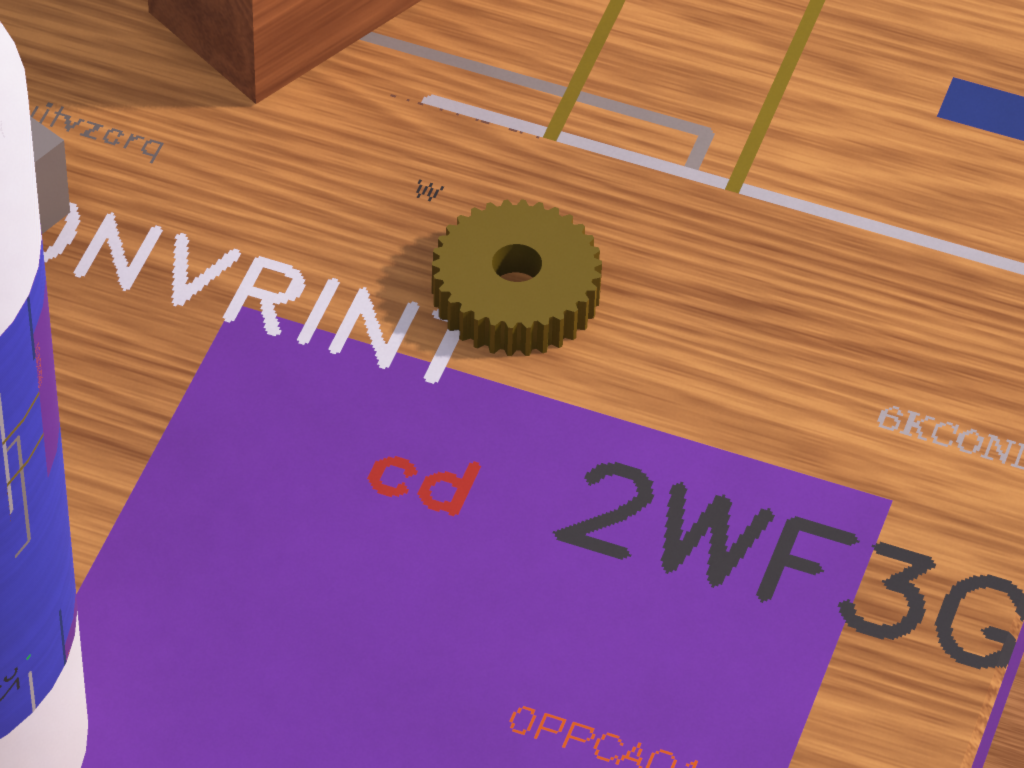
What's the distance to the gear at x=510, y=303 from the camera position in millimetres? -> Measured from the camera, the gear at x=510, y=303 is 913 millimetres away.
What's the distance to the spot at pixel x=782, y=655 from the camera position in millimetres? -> In camera coordinates, the spot at pixel x=782, y=655 has a depth of 867 millimetres.
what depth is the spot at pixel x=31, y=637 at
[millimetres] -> From the viewpoint of this photo, the spot at pixel x=31, y=637 is 789 millimetres away.
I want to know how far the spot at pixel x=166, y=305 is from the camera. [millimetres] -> The distance from the camera to the spot at pixel x=166, y=305 is 923 millimetres.
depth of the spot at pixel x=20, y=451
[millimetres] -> Relative to the camera, the spot at pixel x=20, y=451 sits at a depth of 749 millimetres.
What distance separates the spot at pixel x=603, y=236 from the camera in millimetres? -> The z-distance from the camera to the spot at pixel x=603, y=236 is 938 millimetres.
